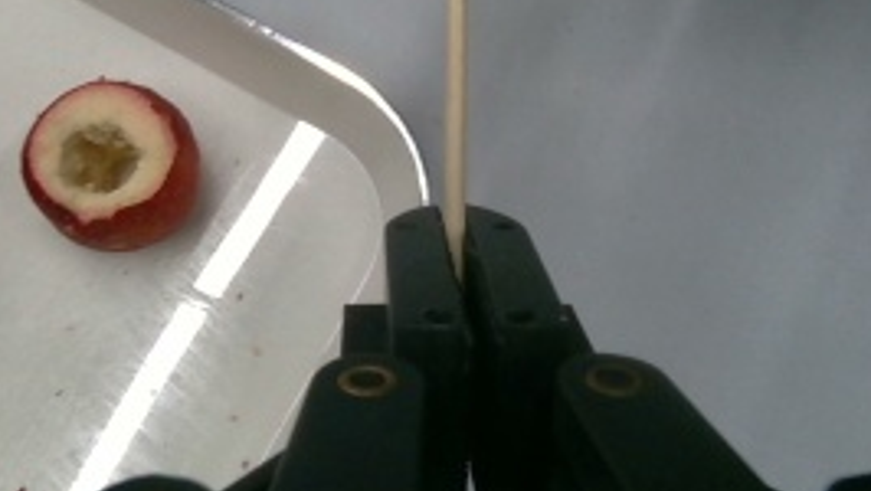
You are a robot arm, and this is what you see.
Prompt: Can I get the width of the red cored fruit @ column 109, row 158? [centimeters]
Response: 2.9 cm

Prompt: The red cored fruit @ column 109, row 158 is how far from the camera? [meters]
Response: 0.129 m

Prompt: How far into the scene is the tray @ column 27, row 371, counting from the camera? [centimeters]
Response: 13.5 cm

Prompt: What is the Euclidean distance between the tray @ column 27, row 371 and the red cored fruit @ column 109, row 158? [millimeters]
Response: 44 mm

